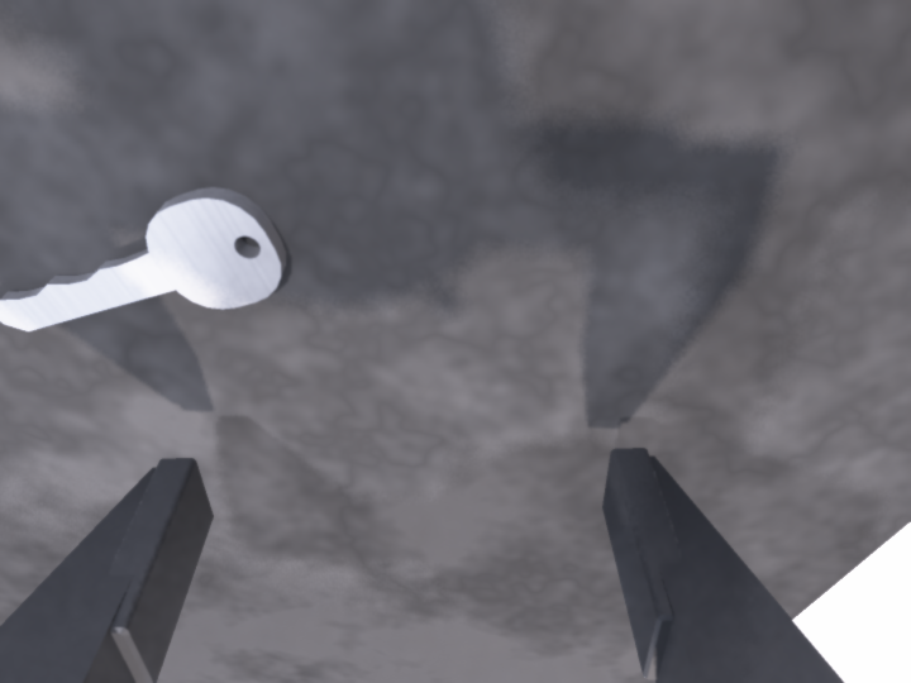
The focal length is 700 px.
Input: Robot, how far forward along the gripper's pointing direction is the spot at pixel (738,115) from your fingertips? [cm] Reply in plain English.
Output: About 0.7 centimetres, forward only.
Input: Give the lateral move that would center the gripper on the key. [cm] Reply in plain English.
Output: 3.5 centimetres to the left, roughly.
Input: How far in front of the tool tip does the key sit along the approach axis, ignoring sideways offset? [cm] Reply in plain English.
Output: Roughly 1.0 centimetres.
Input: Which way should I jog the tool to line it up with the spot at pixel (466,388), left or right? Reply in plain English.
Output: Pretty sure it's right.
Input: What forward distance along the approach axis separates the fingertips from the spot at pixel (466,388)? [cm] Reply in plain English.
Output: 1.3 centimetres ahead.
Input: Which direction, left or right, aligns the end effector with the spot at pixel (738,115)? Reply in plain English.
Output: For the spot at pixel (738,115), it's right.
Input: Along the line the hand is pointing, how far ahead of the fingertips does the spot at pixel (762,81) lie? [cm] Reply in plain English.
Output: Roughly 0.6 centimetres.
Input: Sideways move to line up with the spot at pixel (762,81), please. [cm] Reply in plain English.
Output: Best guess: 4.8 centimetres to the right.
